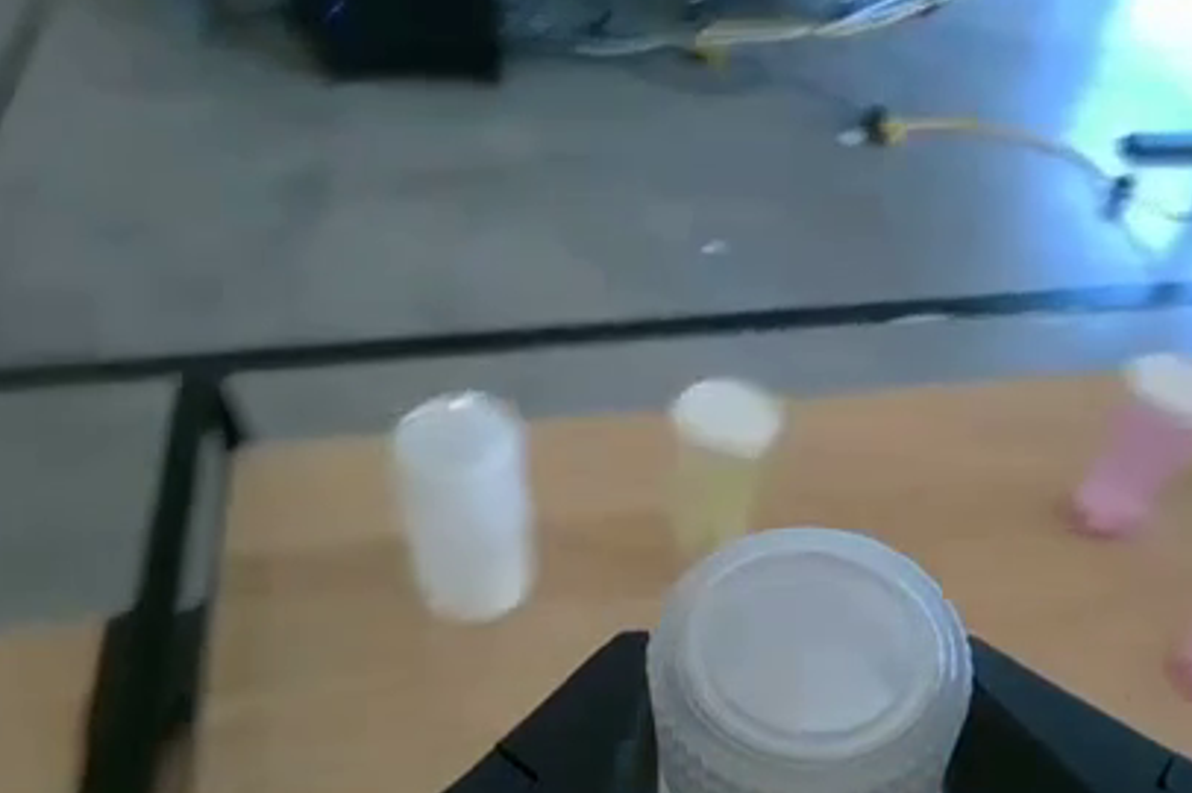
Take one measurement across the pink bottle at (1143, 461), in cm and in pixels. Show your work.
Physical size ≈ 6.2 cm
Opposite edges: (1115, 533), (1185, 358)
Size in pixels = √((1185 − 1115)² + (533 − 358)²) = 188 px
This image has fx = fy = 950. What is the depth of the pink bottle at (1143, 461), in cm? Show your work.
Depth = focal length × physical size / size in pixels = 950 × 6.2 / 188 = 31.3 cm
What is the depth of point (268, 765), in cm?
24.2
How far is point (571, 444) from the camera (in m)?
0.329
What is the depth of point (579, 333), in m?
1.930
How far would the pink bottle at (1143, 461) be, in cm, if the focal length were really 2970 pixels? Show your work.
Depth = focal length × physical size / size in pixels = 2970 × 6.2 / 188 = 97.9 cm
